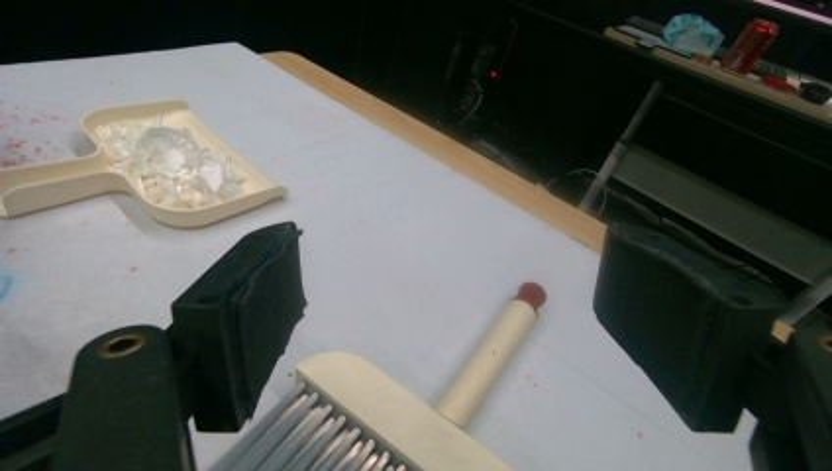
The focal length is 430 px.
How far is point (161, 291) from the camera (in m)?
0.271
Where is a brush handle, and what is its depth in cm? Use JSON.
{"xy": [460, 401], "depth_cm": 24.1}
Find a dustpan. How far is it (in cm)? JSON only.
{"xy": [42, 185], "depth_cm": 29.2}
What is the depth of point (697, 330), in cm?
7.1
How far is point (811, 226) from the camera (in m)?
1.294
